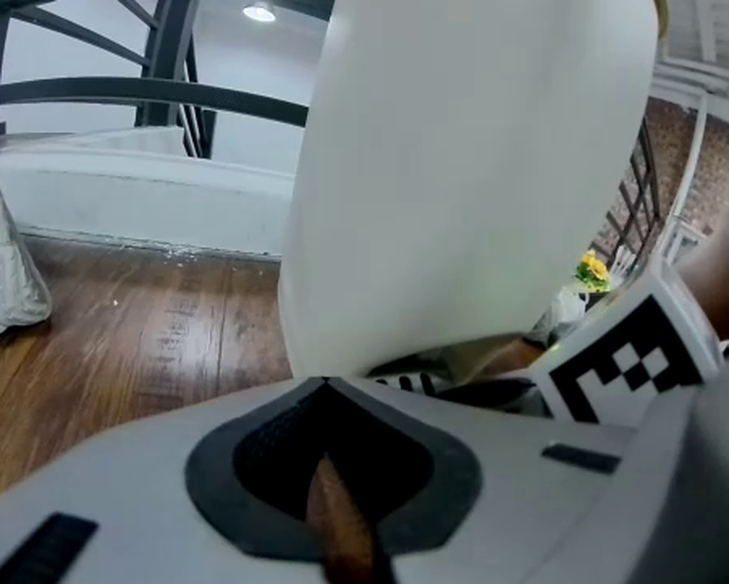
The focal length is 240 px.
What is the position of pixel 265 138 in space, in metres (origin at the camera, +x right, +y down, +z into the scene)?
(-1.065, -1.716, 2.240)

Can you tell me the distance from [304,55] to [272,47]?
40.1 centimetres

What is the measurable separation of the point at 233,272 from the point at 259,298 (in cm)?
5.7

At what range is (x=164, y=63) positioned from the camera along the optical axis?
593mm

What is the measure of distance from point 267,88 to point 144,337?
3183mm

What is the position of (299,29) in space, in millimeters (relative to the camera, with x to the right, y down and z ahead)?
(-635, -3099, 1857)

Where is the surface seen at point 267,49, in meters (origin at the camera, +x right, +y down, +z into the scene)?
(-1.010, -2.778, 1.837)

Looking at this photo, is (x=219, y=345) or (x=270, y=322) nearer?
(x=219, y=345)

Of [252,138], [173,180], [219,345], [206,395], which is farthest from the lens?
[252,138]

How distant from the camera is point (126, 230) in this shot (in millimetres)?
227

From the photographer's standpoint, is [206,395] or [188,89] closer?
[206,395]

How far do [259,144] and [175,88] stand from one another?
262.5cm

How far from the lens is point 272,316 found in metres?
0.247

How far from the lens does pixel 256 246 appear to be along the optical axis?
0.318 meters

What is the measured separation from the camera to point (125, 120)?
71.6 centimetres

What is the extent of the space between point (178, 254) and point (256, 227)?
0.370 feet

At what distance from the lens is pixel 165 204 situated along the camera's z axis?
0.771 ft

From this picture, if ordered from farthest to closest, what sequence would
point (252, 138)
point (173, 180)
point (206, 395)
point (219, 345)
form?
point (252, 138) → point (173, 180) → point (219, 345) → point (206, 395)

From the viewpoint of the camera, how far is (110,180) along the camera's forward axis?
0.186m

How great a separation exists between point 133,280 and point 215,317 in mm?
112

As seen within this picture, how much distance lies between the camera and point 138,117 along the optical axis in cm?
61.5

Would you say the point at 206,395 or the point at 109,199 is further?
the point at 109,199

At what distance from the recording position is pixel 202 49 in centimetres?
156.6
